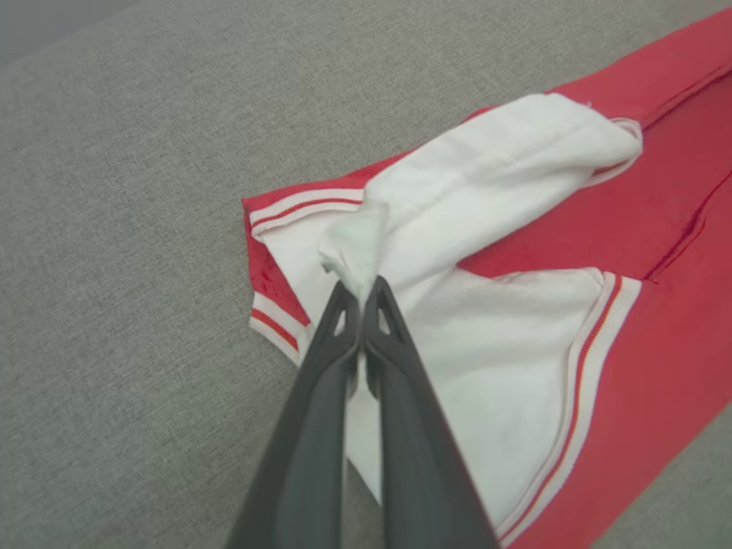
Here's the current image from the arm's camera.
From this vantage point, how far off is the point at column 333, row 186? Spell it out. Answer: Nineteen centimetres
What distance separates the point at column 40, row 519 from the camera? Spell it out. Answer: Fourteen centimetres
So how far is the point at column 500, row 401 from the point at column 333, row 186? Spell it out. Answer: Twelve centimetres
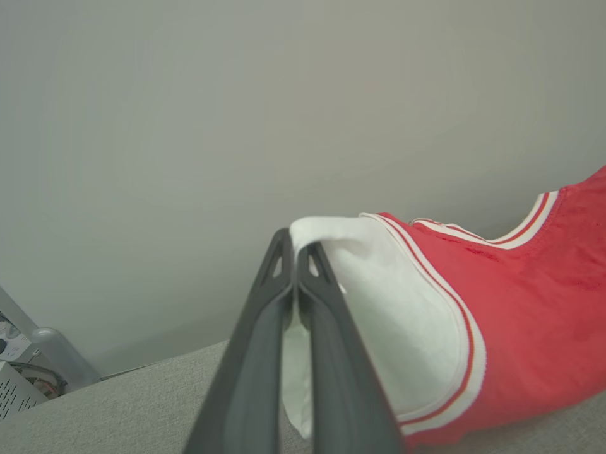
From this vantage point, how far off is the point at column 41, row 178? Spell it out. Answer: Thirty-two centimetres
What distance separates the point at column 17, row 179 from the camera? Spell it out. Answer: Thirty-two centimetres
So how far is the point at column 17, row 179 from the point at column 268, row 58? Spell it out. Answer: Thirty-one centimetres
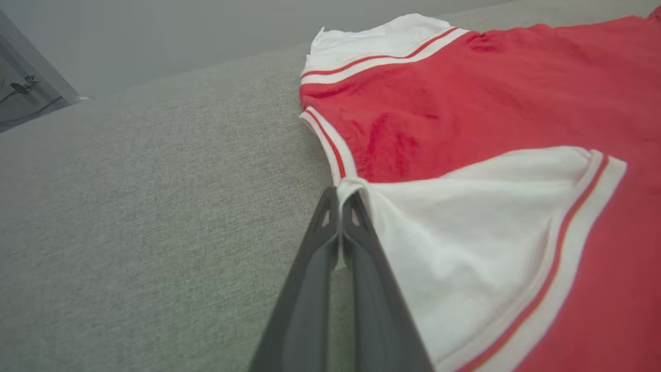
From this vantage point, how far off is the point at column 338, row 68? Spell it out. Answer: Twenty centimetres
What distance separates the point at column 187, row 212 from the camera? Spell it out. Answer: Fourteen centimetres
So how far is the point at column 78, row 111 from the point at column 78, row 64? Spell it out. Answer: Twenty-nine centimetres
